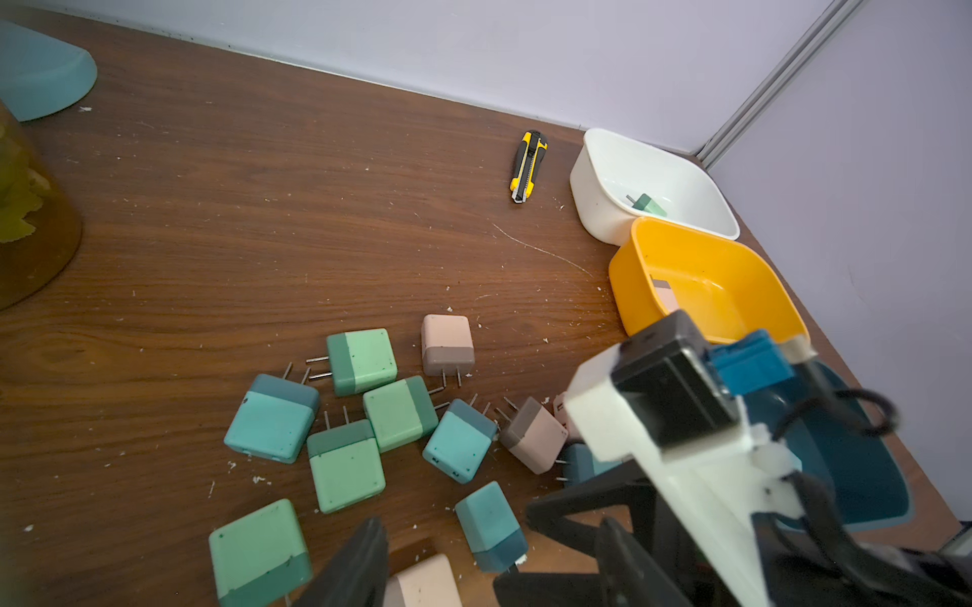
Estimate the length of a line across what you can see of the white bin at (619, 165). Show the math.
Real size ≈ 26.0 cm
Edge pixels: (570, 174), (739, 231)
Size in pixels = √((739 - 570)² + (231 - 174)²) = 178 px
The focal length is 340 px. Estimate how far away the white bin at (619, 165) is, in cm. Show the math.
Distance from the camera = focal length · real size / size in pixels = 340 · 26.0 / 178 = 49.7 cm
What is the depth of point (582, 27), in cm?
51.1
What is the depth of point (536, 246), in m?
0.42
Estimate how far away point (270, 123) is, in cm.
36.8
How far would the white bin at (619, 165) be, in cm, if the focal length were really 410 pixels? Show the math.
Distance from the camera = focal length · real size / size in pixels = 410 · 26.0 / 178 = 59.9 cm
